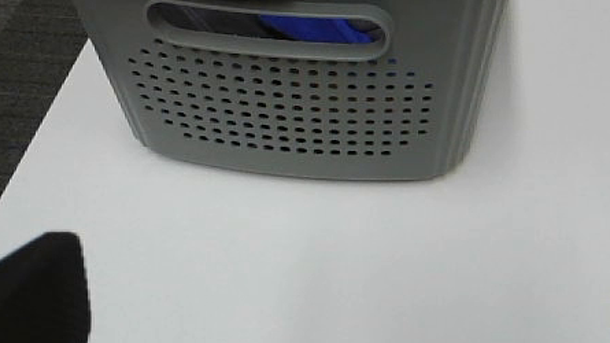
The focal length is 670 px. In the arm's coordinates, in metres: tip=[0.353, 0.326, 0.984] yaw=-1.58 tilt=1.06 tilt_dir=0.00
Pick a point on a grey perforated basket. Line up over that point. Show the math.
Grey perforated basket: pixel (320, 104)
Going straight down, the gripper lands: below the image
Error right in the image ≈ -0.019 m
Error up in the image ≈ 0.185 m
Image right, in the arm's axes = (cos(yaw), sin(yaw)) = (cos(-1.58), sin(-1.58)) = (-0.009, -1.000)
Image up, in the arm's axes = (-sin(yaw), cos(yaw)) = (1.000, -0.009)
Move = error right * image right + error up * image up = -0.019 * (-0.009, -1.000) + 0.185 * (1.000, -0.009) = (0.185, 0.017) m
Target = tip + move = (0.353, 0.326) + (0.185, 0.017) = (0.538, 0.343) m
Length of the move = sqrt(0.185^2 + 0.017^2) = 0.186 m
Lined up before moving (within 0.02 m)? 0.186 >= 0.02, so no
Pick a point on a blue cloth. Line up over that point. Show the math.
Blue cloth: pixel (320, 28)
Going straight down, the gripper lands: below the image
Error right in the image ≈ -0.023 m
Error up in the image ≈ 0.273 m
Image right, in the arm's axes = (cos(yaw), sin(yaw)) = (cos(-1.58), sin(-1.58)) = (-0.009, -1.000)
Image up, in the arm's axes = (-sin(yaw), cos(yaw)) = (1.000, -0.009)
Move = error right * image right + error up * image up = -0.023 * (-0.009, -1.000) + 0.273 * (1.000, -0.009) = (0.273, 0.021) m
Target = tip + move = (0.353, 0.326) + (0.273, 0.021) = (0.626, 0.347) m
Length of the move = sqrt(0.273^2 + 0.021^2) = 0.274 m
Lined up before moving (within 0.02 m)? 0.274 >= 0.02, so no
